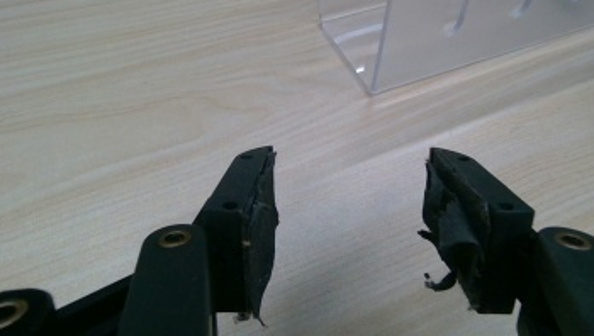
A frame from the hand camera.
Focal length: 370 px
Order pixel 550,17 and pixel 21,252 by distance to the camera: which is closest? Tell me briefly. -> Pixel 21,252 is the nearer one.
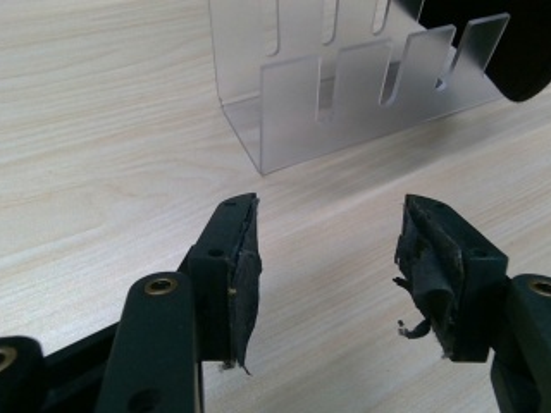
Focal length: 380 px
Order pixel 123,234 and pixel 62,69 by distance to the camera: which is closest? Tell me briefly. -> Pixel 123,234 is the nearer one.
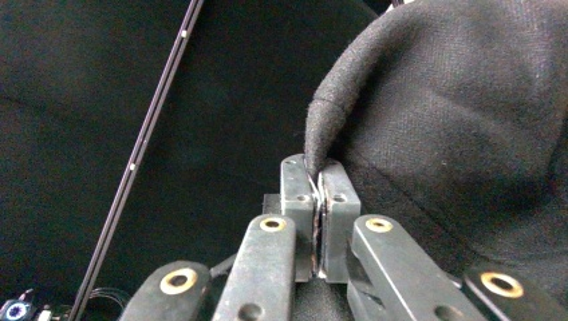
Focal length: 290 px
Order pixel 74,281 and pixel 56,30 by distance to the camera: which is closest? Tell me briefly. -> Pixel 56,30 is the nearer one.
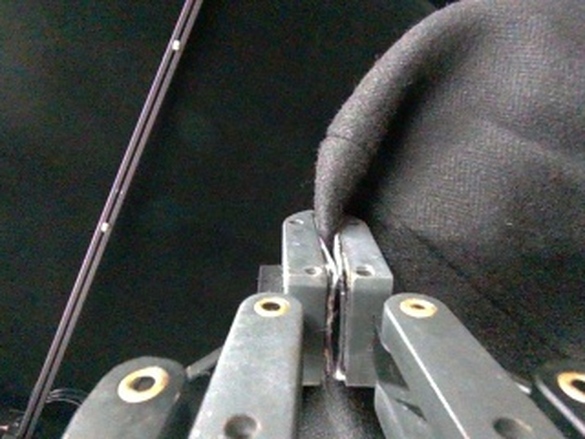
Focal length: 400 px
Order pixel 4,189 and pixel 276,240 by distance to the camera: which is closest? Tell me briefly. -> Pixel 4,189 is the nearer one.
